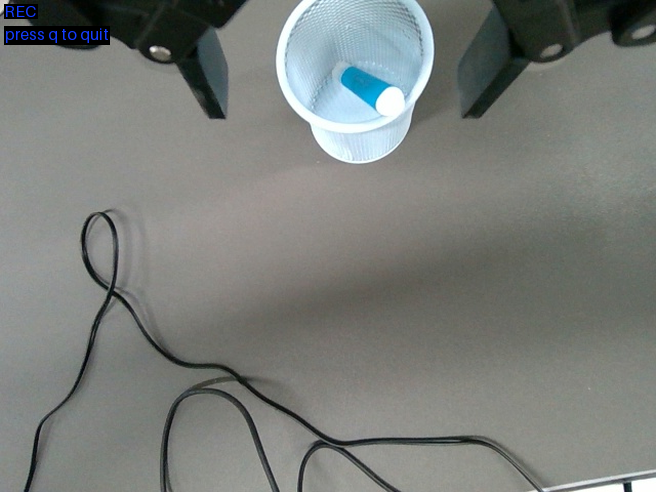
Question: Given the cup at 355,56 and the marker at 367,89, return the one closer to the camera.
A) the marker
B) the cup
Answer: A

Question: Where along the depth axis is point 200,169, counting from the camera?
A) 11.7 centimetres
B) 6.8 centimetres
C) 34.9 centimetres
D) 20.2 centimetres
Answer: C

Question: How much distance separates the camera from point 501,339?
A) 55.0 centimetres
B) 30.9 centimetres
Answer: B

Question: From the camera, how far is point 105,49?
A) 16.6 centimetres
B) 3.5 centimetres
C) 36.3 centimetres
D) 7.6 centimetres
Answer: C

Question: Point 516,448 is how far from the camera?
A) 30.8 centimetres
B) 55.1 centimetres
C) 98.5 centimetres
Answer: A

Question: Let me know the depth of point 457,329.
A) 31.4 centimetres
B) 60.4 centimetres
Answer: A

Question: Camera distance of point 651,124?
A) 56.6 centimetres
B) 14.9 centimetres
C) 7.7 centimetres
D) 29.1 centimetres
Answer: D

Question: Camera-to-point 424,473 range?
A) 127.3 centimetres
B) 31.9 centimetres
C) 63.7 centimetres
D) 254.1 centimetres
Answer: B

